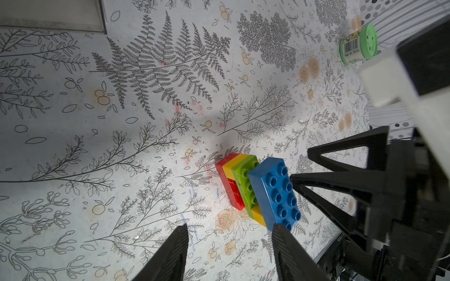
Operator: How much further along its pointing direction must the tool tip go to reach the level of the small yellow plastic brick located at (233, 162)? Tell me briefly.
Robot: 9.3 cm forward.
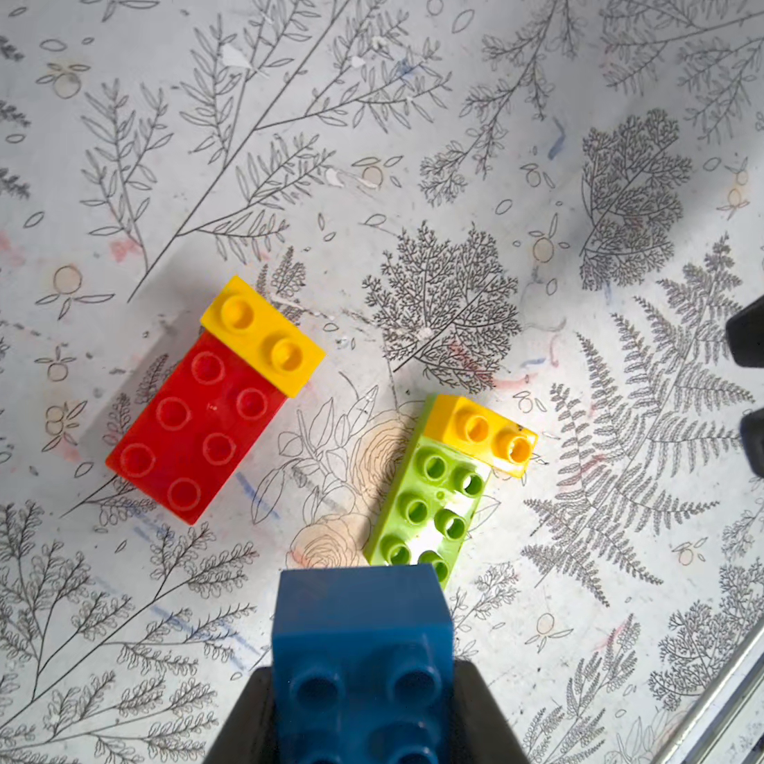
Operator: How much further along its pointing direction must the tool tip go to reach the level of the small yellow brick located at (240, 319)? Tell me briefly.
Robot: 6.0 cm forward.
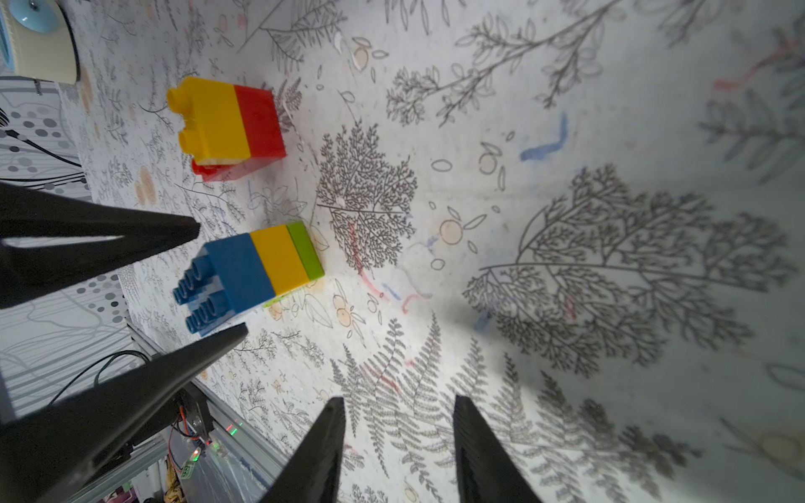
Operator: How much further along its pointing direction must the tool tip go to reach the level of the blue plastic brick located at (224, 283)? Tell me briefly.
Robot: 3.9 cm forward.
